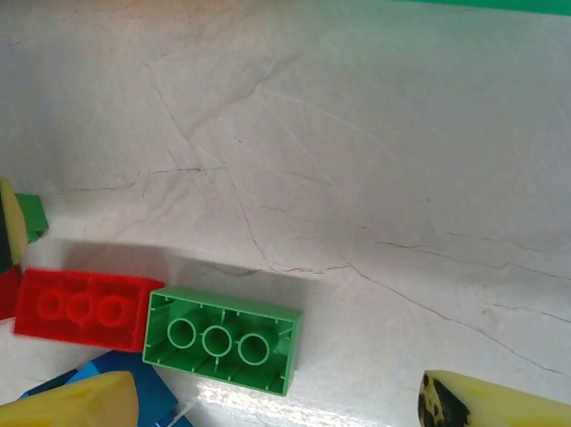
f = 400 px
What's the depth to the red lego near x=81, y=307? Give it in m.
0.179 m.
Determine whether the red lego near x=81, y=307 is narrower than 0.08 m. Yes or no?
yes
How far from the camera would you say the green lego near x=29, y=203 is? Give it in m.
It's 0.199 m away.
